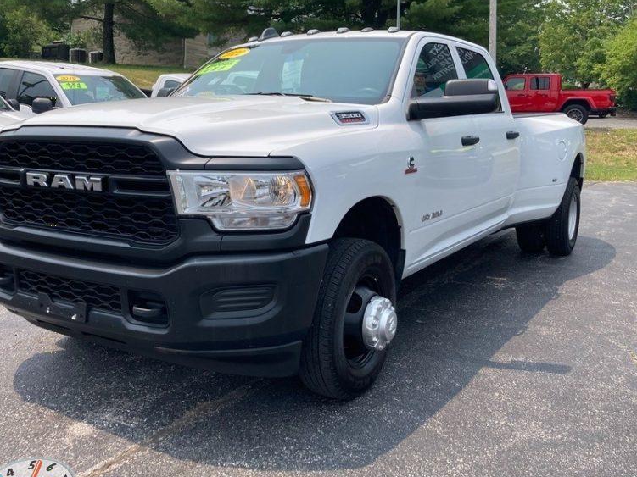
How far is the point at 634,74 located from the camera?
3558 centimetres

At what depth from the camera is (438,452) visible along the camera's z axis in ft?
9.99

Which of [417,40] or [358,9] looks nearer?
[417,40]

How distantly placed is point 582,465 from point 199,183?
6.56ft

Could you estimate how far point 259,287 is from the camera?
281 cm

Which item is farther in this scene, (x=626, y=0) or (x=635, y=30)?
(x=626, y=0)

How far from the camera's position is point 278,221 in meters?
2.83

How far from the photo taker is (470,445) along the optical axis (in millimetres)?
3129

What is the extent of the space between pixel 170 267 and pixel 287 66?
212 centimetres

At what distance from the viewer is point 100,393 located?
11.4ft

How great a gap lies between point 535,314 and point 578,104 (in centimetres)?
2562

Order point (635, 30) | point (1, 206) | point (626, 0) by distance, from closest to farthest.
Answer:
point (1, 206), point (635, 30), point (626, 0)

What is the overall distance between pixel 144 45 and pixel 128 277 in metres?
34.8

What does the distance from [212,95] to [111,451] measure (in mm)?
2309

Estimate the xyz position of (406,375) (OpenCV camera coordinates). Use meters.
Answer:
(0.49, 0.76, 3.86)

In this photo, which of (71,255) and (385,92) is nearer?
(71,255)

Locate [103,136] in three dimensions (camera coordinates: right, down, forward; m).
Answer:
(-0.90, -0.43, 2.86)

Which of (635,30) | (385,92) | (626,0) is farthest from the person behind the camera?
(626,0)

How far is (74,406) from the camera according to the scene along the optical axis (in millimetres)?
3342

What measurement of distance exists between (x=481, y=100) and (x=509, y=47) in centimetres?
3584

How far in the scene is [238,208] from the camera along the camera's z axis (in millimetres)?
2778

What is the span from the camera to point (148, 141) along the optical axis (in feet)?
9.11

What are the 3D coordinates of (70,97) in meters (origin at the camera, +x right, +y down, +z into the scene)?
(-3.53, -2.02, 9.70)
